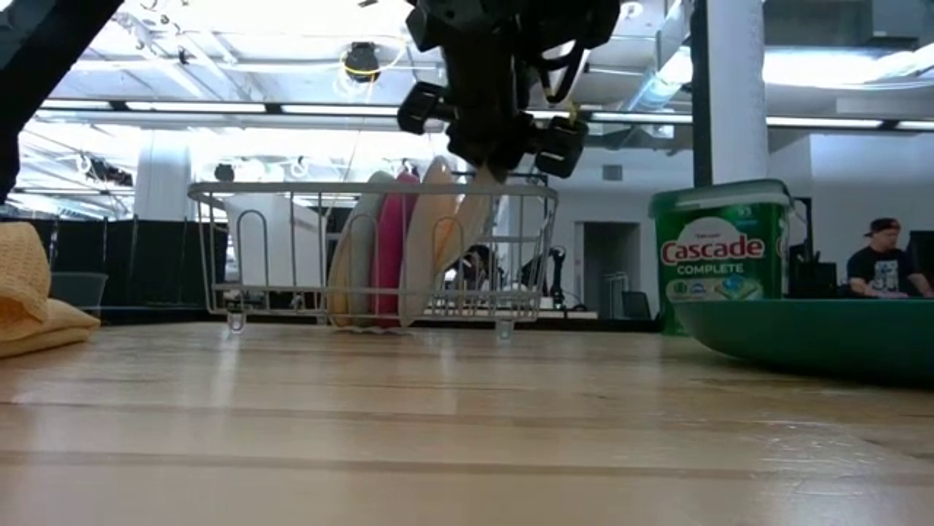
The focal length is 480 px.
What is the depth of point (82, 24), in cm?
38.8
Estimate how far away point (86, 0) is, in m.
0.380
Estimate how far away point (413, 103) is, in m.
0.464
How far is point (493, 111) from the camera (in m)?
0.392
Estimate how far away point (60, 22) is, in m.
0.374
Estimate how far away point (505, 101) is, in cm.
40.1
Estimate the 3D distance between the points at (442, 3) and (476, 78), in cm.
5.7
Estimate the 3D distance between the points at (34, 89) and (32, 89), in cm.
0.1
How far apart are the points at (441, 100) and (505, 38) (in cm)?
12.7
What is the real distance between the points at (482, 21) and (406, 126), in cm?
15.7
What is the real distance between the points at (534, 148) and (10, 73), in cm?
41.7
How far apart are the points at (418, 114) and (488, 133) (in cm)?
7.8
